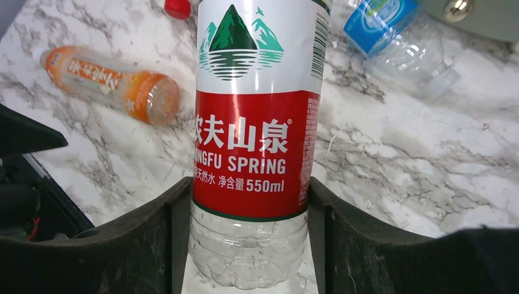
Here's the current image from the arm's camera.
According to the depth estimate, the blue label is 0.26 metres from the camera.
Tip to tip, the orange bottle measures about 0.20 metres.
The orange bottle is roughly 0.06 metres across.
